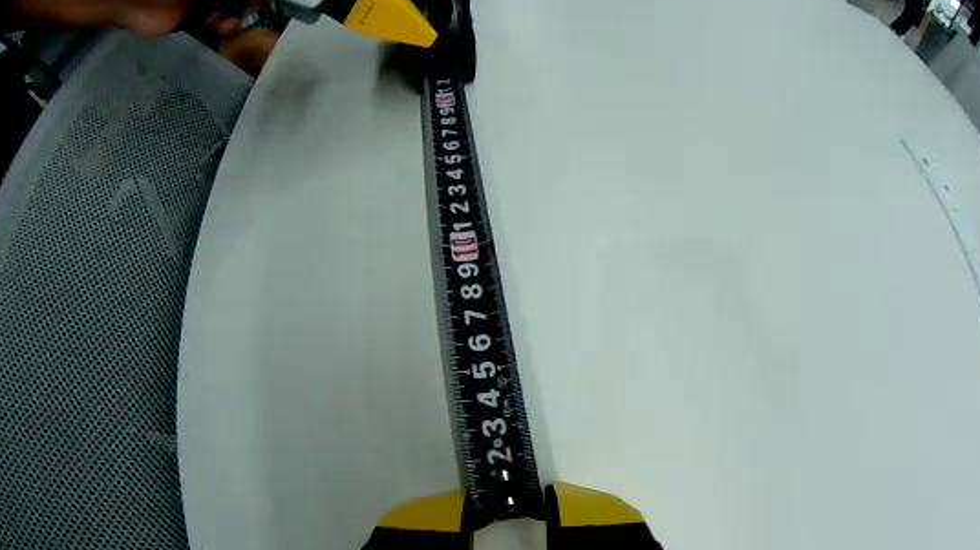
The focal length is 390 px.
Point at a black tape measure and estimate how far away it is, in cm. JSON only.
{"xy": [498, 465], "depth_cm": 11.6}
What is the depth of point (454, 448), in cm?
13.5
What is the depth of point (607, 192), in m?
0.17
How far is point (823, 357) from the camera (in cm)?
13.9
